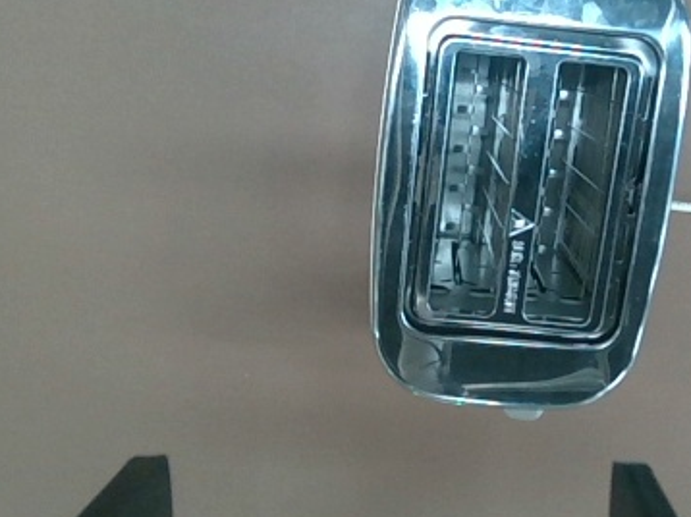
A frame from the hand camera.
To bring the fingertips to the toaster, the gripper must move 60 millimetres to the right, 39 millimetres up and 235 millimetres forward.
